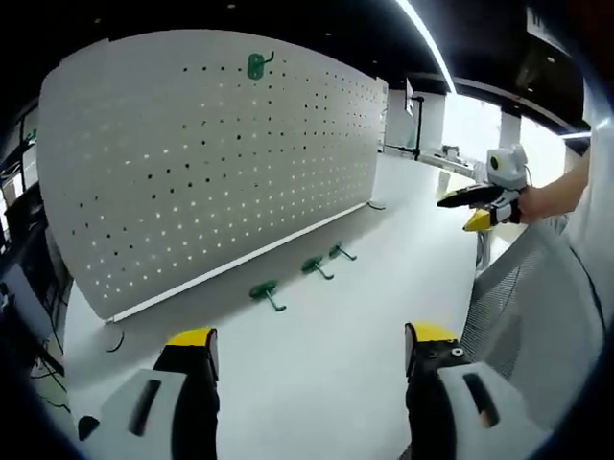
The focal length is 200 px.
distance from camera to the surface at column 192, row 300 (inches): 10
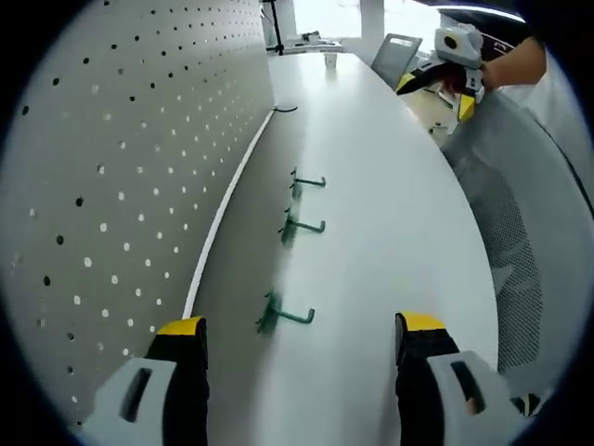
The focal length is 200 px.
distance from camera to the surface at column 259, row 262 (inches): 8
